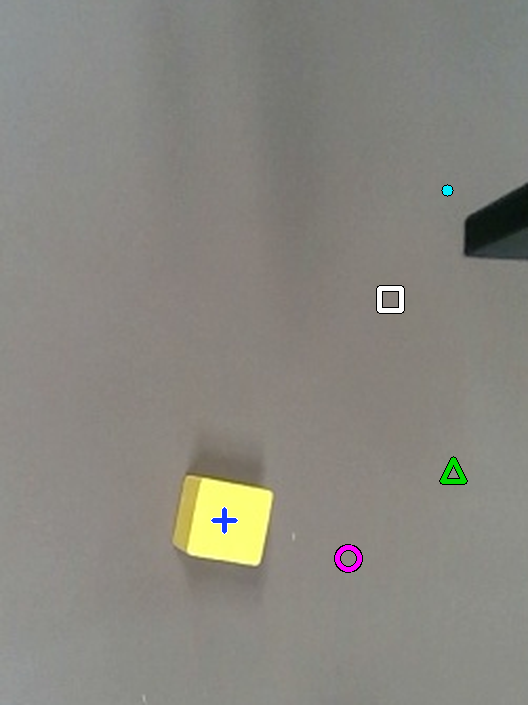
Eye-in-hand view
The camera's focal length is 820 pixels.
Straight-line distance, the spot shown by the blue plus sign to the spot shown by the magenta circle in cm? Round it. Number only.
12
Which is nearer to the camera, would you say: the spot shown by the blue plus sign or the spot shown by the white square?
spot shown by the blue plus sign
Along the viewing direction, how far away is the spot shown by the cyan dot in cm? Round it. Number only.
64
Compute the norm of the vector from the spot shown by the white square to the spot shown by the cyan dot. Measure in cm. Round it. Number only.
10
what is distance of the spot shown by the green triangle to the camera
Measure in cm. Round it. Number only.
62
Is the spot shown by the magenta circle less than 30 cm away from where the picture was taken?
no
